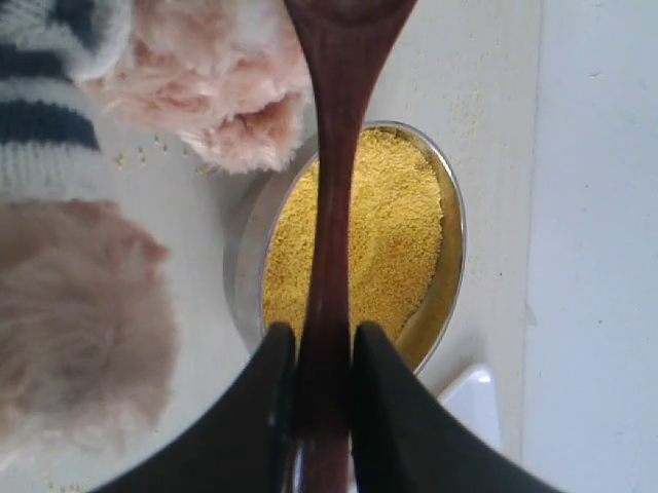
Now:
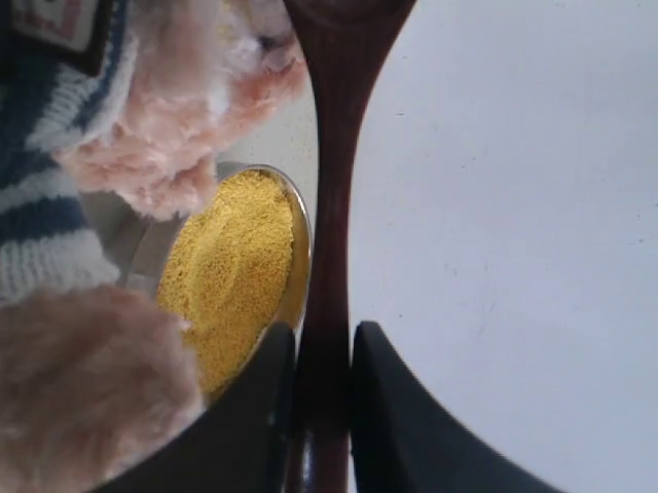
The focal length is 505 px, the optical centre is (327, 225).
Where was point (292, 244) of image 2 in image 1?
[441, 221]
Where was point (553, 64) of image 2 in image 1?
out of view
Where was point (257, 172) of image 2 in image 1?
[392, 133]
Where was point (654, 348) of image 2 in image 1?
out of view
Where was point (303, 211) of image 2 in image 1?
[453, 181]
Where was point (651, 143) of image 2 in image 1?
out of view
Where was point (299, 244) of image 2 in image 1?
[450, 222]
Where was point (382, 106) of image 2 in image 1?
[570, 66]
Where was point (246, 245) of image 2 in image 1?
[384, 220]
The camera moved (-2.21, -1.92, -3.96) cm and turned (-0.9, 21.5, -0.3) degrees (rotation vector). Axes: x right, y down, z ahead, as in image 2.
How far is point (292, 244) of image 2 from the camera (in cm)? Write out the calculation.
In image 1: (441, 221)
Lens distortion: small
Without the rotation = (441, 221) rotated by (0.9, -21.5, 0.3) degrees = (249, 213)
Disparity in x = 249 - 292 = -43 px
Pixels from centre = 249 - 327 = -78 px
Depth = (focal length * move right - pixels from centre * move ahead) / disparity = (505 * (-2.21) - (-78) * (-3.96)) / (-43) = (-1116.05 - 308.88) / (-43) = -1424.93 / (-43) = 33.1 cm
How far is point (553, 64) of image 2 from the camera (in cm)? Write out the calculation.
In image 1: out of view, so can't triangulate
Depth ≈ 42.3 cm
